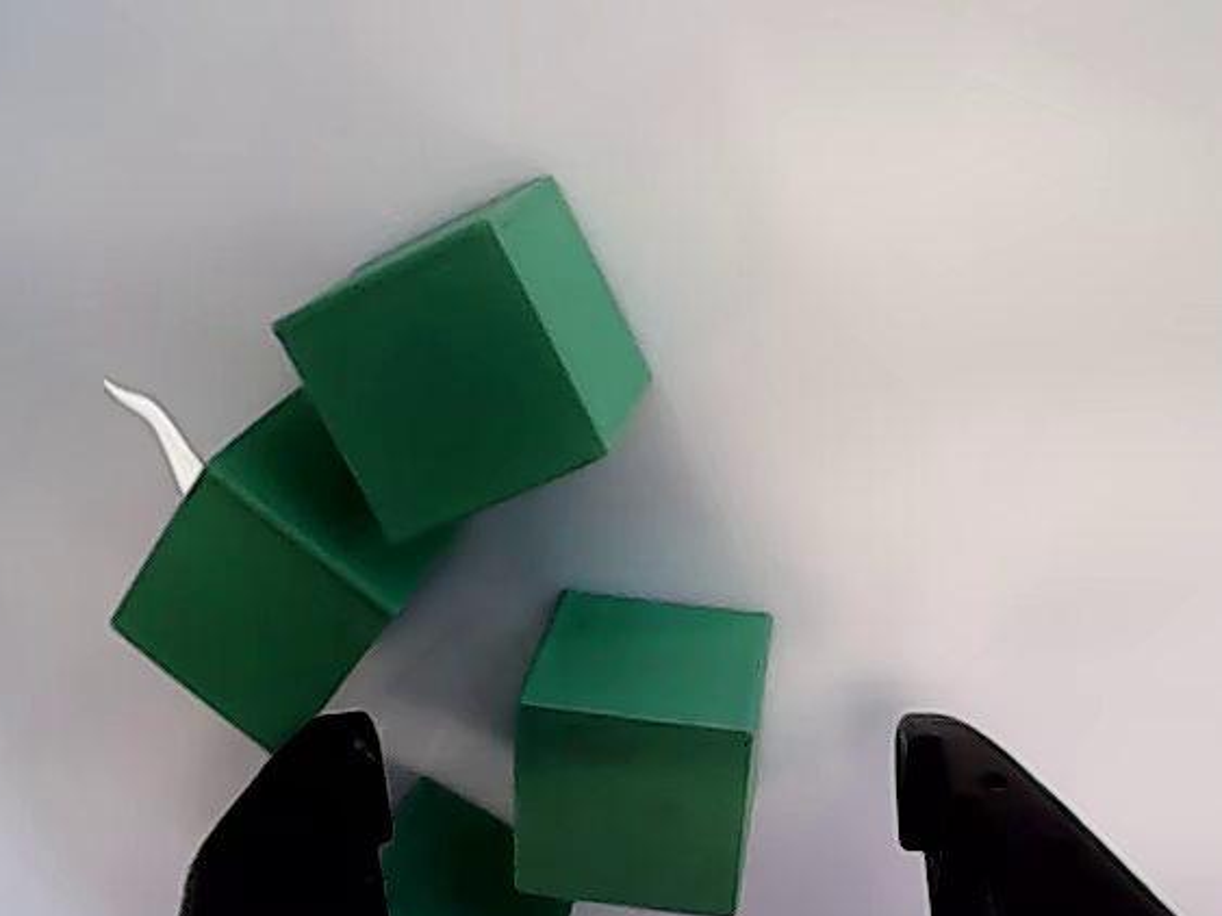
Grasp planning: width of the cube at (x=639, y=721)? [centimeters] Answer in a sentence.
The span of the cube at (x=639, y=721) from edge to edge is 2.1 cm.
